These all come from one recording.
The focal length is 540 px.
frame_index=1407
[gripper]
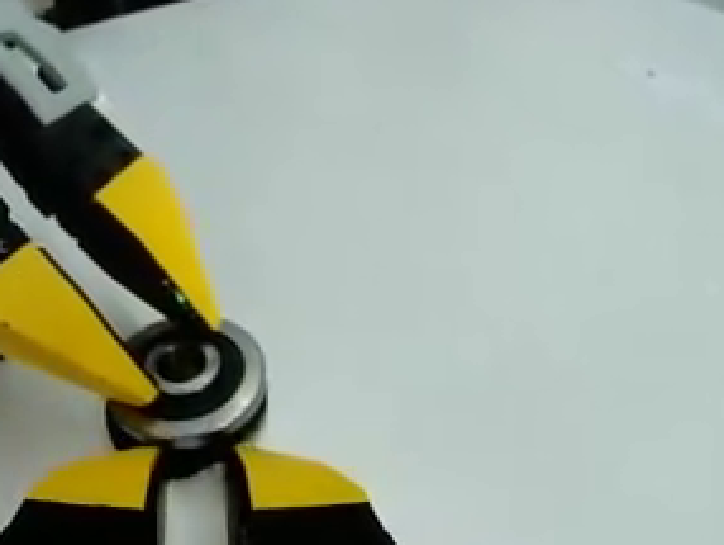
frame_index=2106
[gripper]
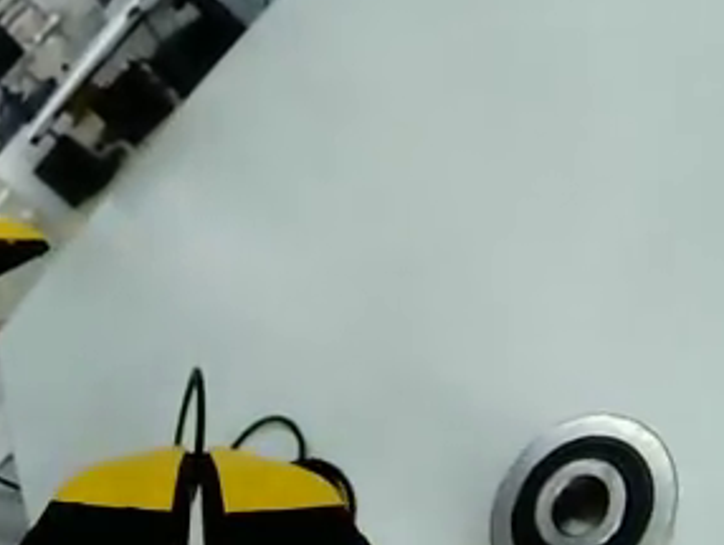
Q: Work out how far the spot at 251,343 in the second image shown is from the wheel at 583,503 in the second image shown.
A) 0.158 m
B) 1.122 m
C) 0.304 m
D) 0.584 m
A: A
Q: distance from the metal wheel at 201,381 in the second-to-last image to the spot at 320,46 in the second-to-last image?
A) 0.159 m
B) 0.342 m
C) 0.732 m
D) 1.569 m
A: B
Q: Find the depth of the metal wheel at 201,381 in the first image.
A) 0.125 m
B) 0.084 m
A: A
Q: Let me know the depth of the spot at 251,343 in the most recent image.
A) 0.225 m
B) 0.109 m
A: A
